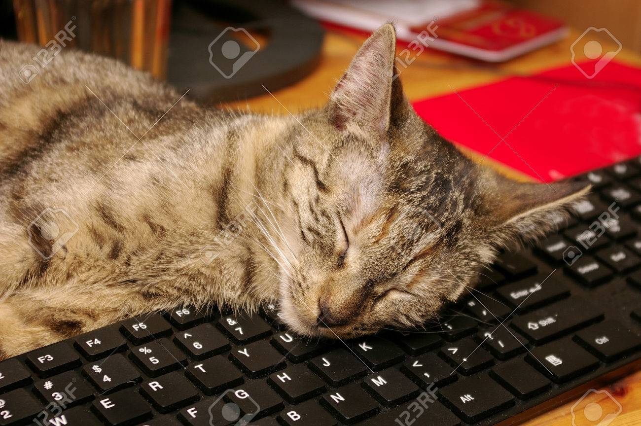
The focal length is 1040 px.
Along its longest axis, how long is the shift key located at column 557, row 319?
A) 5.4 cm B) 3.5 cm
Answer: B
